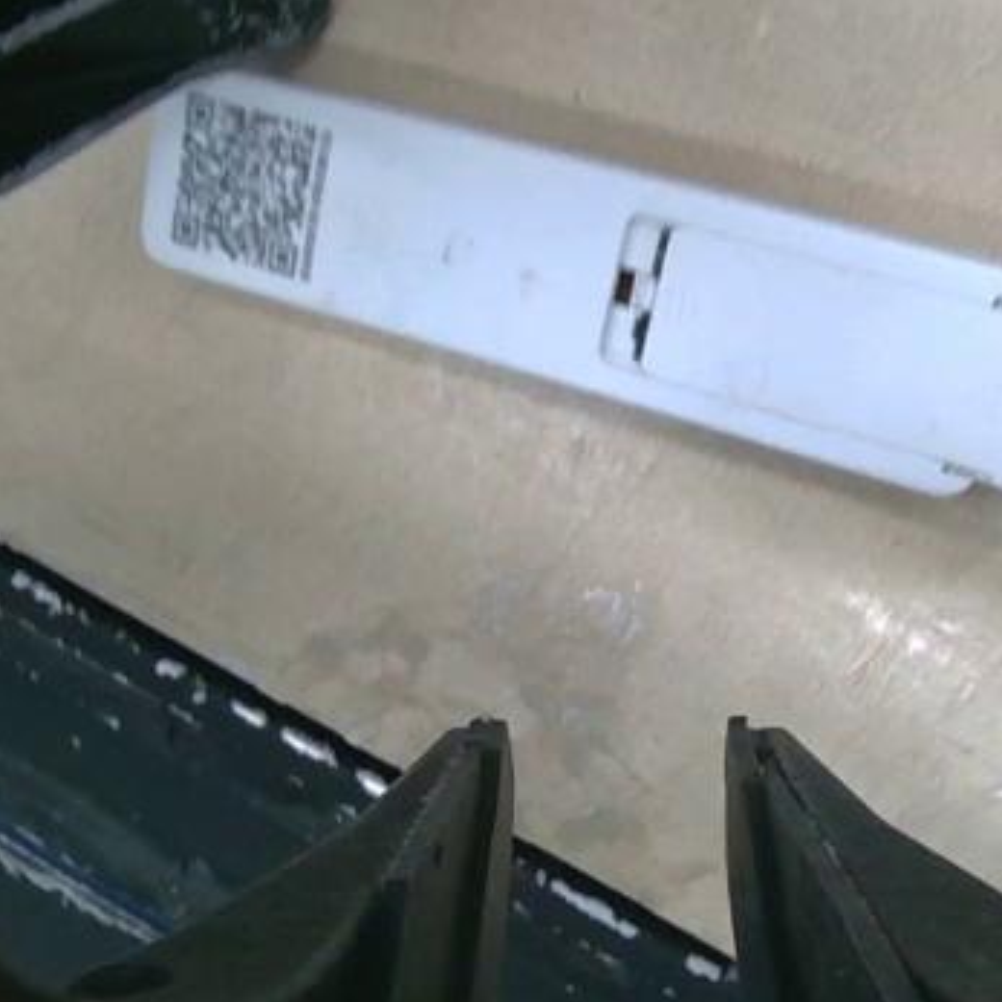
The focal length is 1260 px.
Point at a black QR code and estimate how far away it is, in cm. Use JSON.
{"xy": [258, 154], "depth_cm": 20.9}
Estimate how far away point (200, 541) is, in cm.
25.7
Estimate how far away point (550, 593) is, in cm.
23.5
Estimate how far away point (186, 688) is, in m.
0.26
